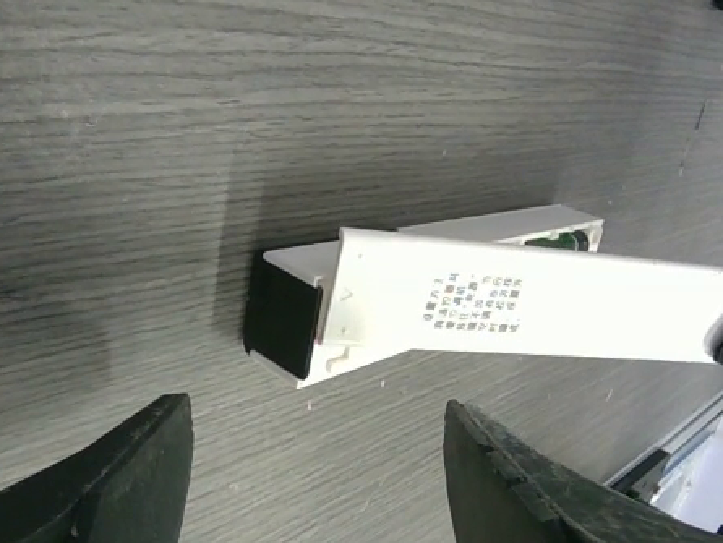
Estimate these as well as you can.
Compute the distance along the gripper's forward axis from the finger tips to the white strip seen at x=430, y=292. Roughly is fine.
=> 3 cm
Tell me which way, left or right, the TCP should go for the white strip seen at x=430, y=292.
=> right
